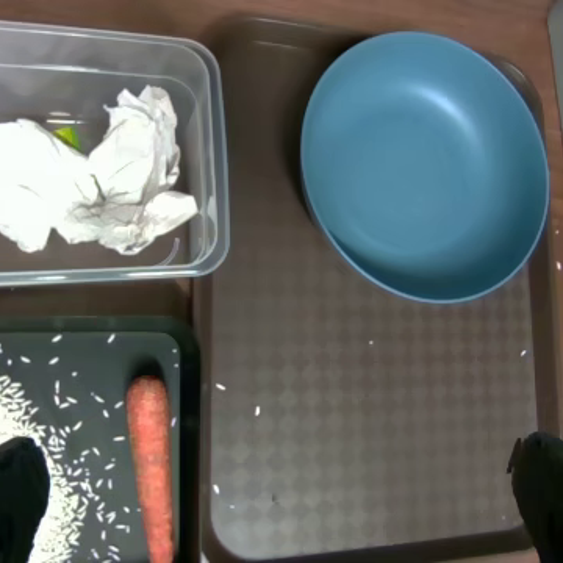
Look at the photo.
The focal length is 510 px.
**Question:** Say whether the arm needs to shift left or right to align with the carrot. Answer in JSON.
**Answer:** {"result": "left"}

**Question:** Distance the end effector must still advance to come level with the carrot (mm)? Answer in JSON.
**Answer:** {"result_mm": 181}

